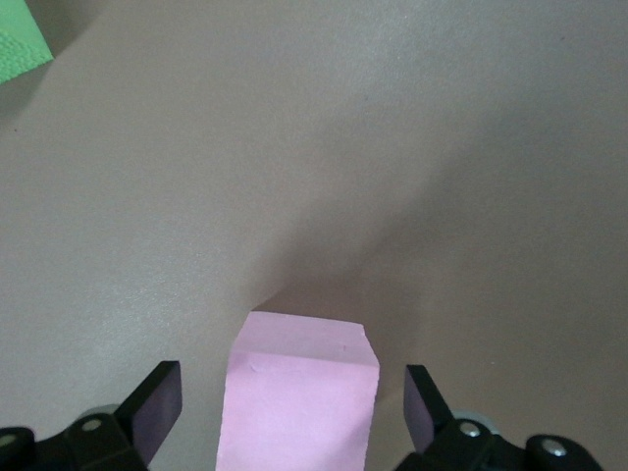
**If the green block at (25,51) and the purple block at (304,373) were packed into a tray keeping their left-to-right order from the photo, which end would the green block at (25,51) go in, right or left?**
Left.

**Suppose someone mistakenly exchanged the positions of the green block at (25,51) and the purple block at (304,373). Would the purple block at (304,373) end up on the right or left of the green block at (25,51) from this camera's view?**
Left.

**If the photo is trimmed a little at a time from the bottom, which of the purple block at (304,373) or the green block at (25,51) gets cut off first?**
The purple block.

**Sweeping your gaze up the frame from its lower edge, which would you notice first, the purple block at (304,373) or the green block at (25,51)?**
The purple block.

